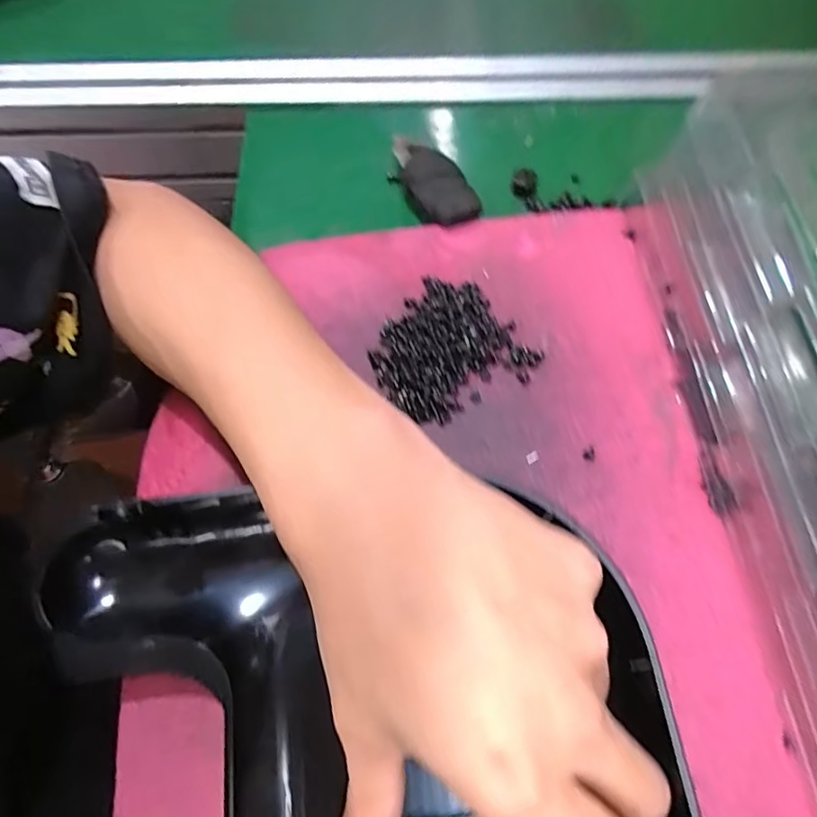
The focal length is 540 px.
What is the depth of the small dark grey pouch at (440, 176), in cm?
30.1
